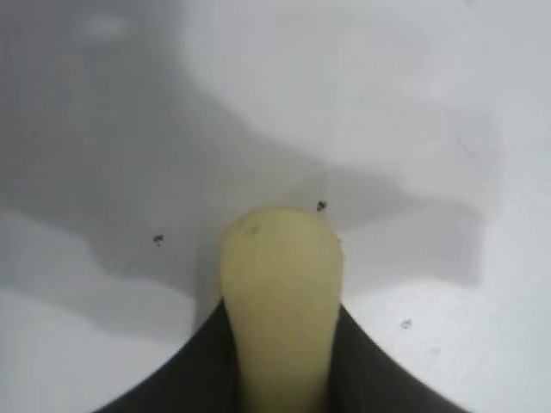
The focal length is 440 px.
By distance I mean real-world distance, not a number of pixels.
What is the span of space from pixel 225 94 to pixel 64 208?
0.179ft

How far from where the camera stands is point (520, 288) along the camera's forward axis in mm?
128

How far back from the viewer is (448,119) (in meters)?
0.119

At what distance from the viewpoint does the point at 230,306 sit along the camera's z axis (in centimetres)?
9.9

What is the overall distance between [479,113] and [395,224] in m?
0.037

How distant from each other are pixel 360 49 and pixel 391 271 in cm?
6.2

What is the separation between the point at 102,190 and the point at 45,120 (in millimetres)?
23

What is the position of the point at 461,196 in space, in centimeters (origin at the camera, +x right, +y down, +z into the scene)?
(5.1, 0.0, 12.3)

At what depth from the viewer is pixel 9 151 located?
0.396 ft

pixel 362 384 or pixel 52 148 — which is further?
pixel 52 148

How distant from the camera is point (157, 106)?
118 mm

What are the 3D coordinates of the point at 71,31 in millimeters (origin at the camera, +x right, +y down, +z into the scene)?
(-53, -42, 114)

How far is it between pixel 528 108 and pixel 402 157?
35 mm

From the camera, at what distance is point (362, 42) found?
116 millimetres

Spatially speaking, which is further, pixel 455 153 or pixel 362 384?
pixel 455 153

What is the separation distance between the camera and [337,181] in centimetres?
12.1

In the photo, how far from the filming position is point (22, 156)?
0.120m

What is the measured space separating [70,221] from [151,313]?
35 millimetres

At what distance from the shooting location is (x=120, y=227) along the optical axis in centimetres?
12.4

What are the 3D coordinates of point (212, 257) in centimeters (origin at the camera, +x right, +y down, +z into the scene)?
(-1.9, 1.7, 12.5)
